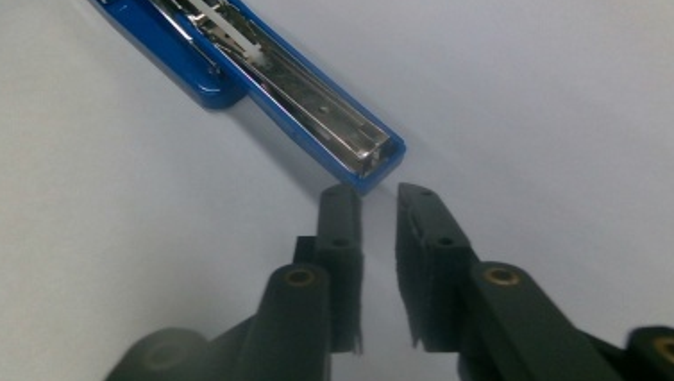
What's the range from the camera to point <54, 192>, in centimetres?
16.3 cm
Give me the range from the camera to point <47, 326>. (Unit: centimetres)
14.2 cm
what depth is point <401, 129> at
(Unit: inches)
6.8 in
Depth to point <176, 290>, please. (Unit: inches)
5.8 in
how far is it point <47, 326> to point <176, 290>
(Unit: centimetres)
4.8 cm
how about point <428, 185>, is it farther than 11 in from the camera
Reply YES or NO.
NO
